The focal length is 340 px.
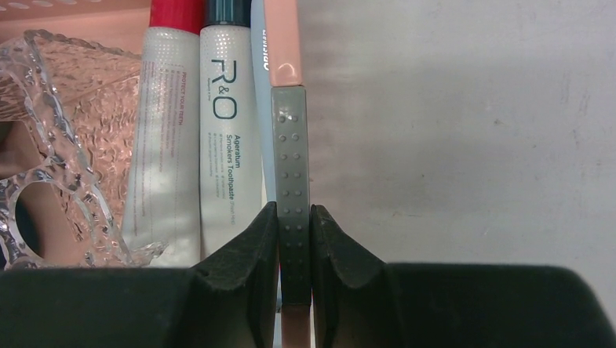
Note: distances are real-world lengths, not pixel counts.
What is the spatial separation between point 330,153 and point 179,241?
0.324 ft

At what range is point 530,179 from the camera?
0.186 metres

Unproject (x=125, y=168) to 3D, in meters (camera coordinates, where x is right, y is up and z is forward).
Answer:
(-0.115, 0.004, 0.211)

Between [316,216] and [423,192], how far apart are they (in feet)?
0.315

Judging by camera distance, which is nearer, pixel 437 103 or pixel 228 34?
pixel 228 34

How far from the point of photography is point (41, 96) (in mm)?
187

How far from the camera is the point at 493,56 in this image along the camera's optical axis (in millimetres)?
177

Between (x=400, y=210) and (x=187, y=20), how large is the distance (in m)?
0.153

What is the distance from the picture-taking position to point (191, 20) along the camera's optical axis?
168mm

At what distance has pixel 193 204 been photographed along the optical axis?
188 millimetres

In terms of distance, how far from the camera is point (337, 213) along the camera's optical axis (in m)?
0.203

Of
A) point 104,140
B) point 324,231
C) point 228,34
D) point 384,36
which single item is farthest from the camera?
point 104,140

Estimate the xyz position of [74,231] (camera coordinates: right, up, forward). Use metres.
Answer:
(-0.158, -0.039, 0.227)

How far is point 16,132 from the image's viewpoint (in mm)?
218

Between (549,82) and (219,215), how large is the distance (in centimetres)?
18.9

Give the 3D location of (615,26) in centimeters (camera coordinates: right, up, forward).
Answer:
(15.2, 7.3, 16.8)

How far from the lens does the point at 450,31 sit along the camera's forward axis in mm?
178

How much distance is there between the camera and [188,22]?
0.167m

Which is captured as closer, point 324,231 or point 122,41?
point 324,231

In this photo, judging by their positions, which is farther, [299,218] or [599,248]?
[599,248]

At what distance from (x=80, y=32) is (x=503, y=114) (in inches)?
9.80

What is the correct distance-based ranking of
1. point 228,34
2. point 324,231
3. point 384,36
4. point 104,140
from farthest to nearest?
1. point 104,140
2. point 384,36
3. point 228,34
4. point 324,231

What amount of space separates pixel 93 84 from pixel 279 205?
0.161 m
